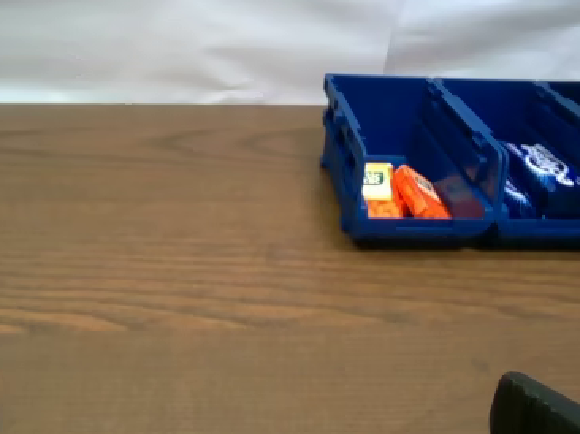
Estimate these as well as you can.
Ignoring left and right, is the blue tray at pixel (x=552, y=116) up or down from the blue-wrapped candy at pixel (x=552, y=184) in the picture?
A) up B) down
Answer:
A
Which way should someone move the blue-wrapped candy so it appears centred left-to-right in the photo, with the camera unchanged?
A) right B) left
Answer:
B
